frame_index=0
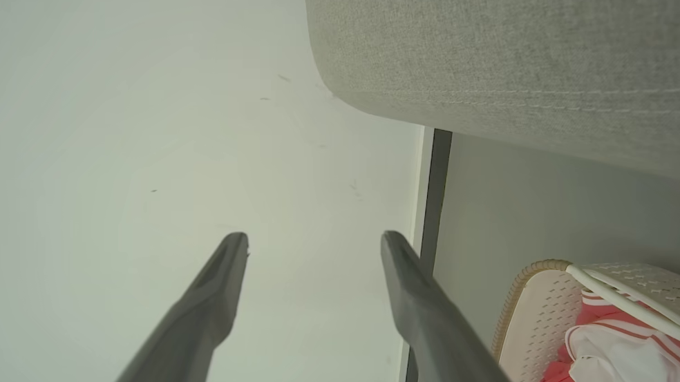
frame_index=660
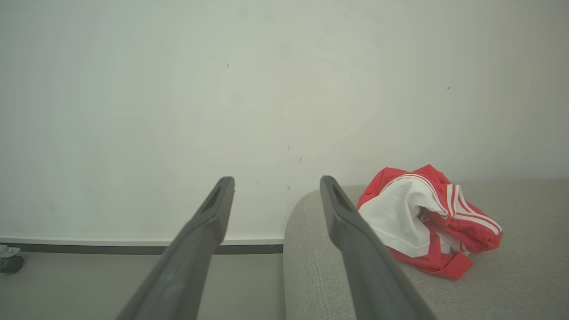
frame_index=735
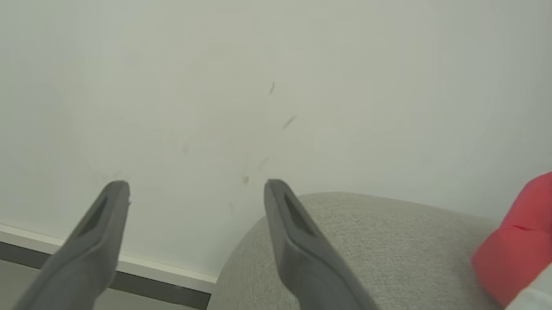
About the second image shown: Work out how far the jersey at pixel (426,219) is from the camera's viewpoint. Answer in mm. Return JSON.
{"value_mm": 263}
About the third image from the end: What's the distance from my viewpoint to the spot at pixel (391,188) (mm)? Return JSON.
{"value_mm": 700}
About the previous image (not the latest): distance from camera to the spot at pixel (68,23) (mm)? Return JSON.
{"value_mm": 450}
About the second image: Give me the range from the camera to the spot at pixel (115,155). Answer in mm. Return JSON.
{"value_mm": 582}
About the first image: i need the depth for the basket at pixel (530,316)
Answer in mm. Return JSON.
{"value_mm": 399}
